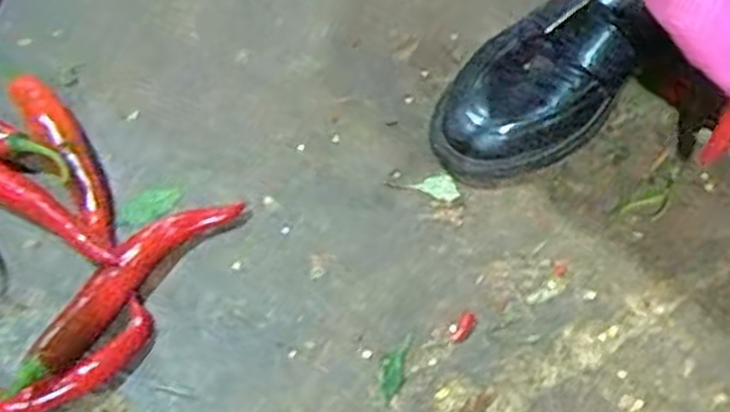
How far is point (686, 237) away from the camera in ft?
1.500

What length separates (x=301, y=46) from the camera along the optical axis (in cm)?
57.2

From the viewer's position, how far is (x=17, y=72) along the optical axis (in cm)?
57.3

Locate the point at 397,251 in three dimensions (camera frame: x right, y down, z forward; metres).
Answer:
(0.019, 0.026, 0.475)

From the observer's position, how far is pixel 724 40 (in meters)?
0.351

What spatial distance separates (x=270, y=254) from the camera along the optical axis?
485 mm

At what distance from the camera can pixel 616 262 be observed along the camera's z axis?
1.490ft

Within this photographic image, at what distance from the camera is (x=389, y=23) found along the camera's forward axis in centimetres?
57.3

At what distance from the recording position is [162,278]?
1.568 feet

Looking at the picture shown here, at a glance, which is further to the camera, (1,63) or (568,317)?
(1,63)

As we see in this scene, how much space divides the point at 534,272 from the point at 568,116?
95 mm

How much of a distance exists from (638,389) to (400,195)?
6.92 inches

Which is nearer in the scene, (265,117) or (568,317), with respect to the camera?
(568,317)

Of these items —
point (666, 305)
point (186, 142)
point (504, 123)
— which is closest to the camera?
point (666, 305)

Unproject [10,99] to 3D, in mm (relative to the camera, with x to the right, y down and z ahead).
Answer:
(-226, -68, 549)

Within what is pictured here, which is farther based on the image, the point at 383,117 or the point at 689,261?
the point at 383,117

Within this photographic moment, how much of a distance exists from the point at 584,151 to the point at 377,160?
128mm

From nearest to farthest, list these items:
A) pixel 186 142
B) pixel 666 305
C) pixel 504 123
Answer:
pixel 666 305 < pixel 504 123 < pixel 186 142

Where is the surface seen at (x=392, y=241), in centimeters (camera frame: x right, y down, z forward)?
(1.6, 2.1, 47.8)

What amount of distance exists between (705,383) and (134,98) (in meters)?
0.398

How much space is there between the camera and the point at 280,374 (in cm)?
44.1

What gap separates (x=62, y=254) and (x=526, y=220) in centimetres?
27.0

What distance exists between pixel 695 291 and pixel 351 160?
8.58 inches
